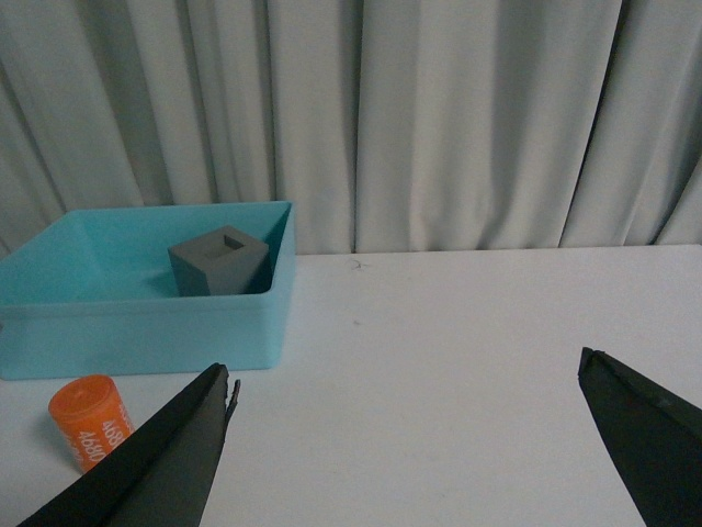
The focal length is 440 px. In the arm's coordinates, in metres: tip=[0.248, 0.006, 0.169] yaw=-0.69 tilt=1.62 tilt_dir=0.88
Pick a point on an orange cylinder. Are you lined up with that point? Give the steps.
Orange cylinder: pixel (89, 412)
Spot straight below the gripper: below the picture
Gap right in the picture ≈ -0.211 m
Gap up in the picture ≈ 0.162 m
Picture right, in the arm's axes = (cos(yaw), sin(yaw)) = (cos(-0.69), sin(-0.69)) = (0.771, -0.637)
Picture up, in the arm's axes = (-sin(yaw), cos(yaw)) = (0.637, 0.771)
Move = gap right × picture right + gap up × picture up = -0.211 × (0.771, -0.637) + 0.162 × (0.637, 0.771) = (-0.059, 0.259) m
Target = tip + move = (0.248, 0.006) + (-0.059, 0.259) = (0.189, 0.265) m
Distance to move = √((-0.059)² + 0.259²) = 0.266 m
Lined up (within 0.02 m)? 0.266 ≥ 0.02, so no
